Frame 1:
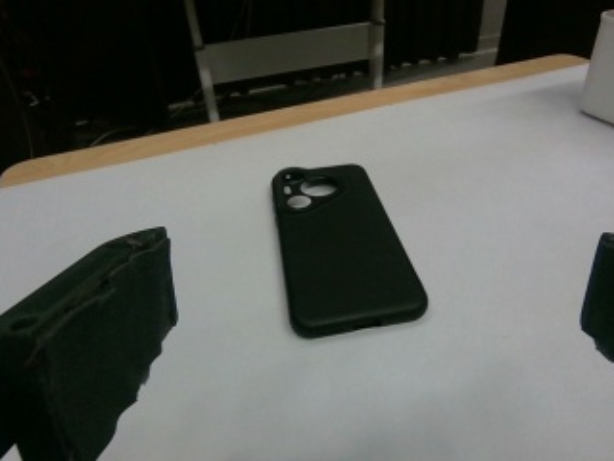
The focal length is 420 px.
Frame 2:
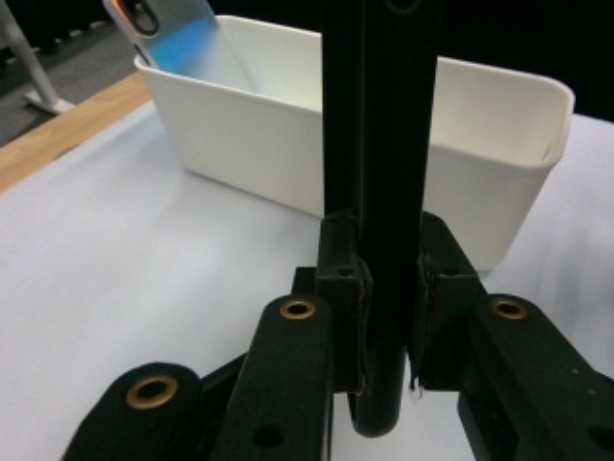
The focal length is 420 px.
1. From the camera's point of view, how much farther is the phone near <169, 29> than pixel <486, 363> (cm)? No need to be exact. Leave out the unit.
24
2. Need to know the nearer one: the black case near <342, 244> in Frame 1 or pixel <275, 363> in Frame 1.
pixel <275, 363> in Frame 1
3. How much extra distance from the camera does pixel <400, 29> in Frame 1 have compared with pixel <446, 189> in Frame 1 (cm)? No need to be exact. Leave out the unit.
197
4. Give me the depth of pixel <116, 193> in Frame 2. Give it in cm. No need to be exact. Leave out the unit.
35
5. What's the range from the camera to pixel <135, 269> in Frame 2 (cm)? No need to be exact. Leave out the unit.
29
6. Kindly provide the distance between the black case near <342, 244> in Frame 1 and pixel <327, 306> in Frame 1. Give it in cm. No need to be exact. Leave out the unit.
5
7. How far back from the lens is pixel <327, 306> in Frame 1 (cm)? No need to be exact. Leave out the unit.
23
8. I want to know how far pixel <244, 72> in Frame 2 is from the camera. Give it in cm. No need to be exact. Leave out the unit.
36
